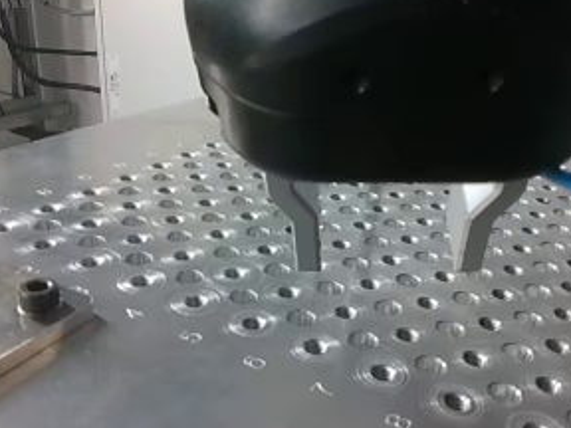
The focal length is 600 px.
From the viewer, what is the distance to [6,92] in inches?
79.14

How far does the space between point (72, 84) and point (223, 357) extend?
201.0cm

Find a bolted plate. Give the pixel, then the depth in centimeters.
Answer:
[4, 333], 15.6 centimeters

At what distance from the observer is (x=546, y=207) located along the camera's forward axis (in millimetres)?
270

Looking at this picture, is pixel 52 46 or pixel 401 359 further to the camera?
pixel 52 46

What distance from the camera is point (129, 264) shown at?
20.0 cm

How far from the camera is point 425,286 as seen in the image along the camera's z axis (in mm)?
198

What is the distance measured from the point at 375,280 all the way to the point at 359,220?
0.047m

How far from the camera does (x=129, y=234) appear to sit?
21.8cm

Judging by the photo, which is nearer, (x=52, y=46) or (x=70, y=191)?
(x=70, y=191)

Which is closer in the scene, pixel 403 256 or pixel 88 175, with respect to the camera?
pixel 403 256

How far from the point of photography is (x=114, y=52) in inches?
65.32

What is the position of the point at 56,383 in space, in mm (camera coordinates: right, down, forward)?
(-54, 40, 147)

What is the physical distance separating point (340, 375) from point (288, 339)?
0.064 feet

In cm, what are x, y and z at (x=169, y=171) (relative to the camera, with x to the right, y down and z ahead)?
(-5.1, -1.9, 27.5)

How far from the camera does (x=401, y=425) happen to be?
140mm

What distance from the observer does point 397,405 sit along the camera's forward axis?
0.145 metres

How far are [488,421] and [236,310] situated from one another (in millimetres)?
77
